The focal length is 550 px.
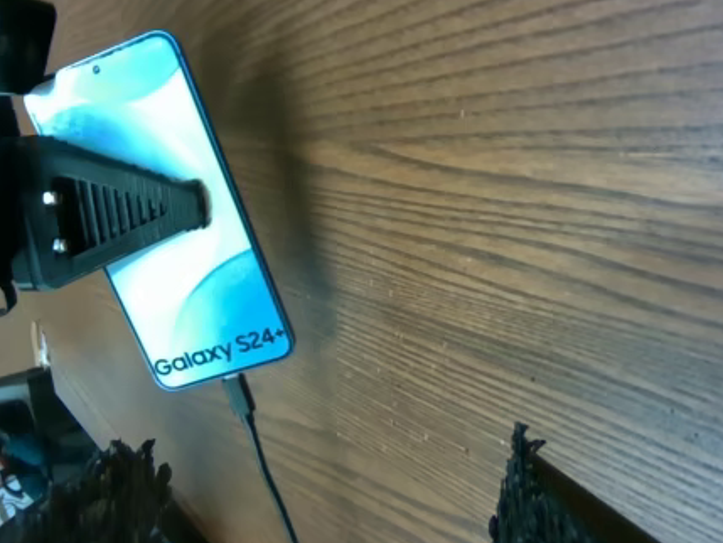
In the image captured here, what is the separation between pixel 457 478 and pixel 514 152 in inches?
5.77

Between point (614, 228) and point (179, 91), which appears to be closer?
point (614, 228)

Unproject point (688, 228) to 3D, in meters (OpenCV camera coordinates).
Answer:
(0.095, -0.012, 0.163)

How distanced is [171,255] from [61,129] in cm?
7.3

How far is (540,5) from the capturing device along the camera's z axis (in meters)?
0.180

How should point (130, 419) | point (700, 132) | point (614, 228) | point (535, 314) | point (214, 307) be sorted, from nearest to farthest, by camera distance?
point (700, 132) < point (614, 228) < point (535, 314) < point (214, 307) < point (130, 419)

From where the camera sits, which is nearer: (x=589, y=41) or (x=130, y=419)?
(x=589, y=41)

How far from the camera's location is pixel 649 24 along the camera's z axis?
0.160 metres

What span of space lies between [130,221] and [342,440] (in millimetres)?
166

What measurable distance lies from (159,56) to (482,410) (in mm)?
202

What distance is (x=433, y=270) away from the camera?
0.236 meters

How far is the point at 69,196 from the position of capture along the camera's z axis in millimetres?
233

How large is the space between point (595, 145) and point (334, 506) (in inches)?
10.01

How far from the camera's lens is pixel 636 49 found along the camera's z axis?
164 millimetres

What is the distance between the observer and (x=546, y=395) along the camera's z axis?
0.684 feet

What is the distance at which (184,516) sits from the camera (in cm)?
52.9

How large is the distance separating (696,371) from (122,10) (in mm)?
433

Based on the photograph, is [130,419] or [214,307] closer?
[214,307]

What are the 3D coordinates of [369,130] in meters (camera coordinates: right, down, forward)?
(0.003, -0.063, 0.245)

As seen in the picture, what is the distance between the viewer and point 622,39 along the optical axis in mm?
166

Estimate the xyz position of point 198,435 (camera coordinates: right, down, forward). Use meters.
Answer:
(-0.142, 0.142, 0.463)

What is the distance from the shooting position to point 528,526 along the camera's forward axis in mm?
84

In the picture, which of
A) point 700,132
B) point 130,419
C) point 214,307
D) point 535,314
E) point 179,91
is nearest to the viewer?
point 700,132
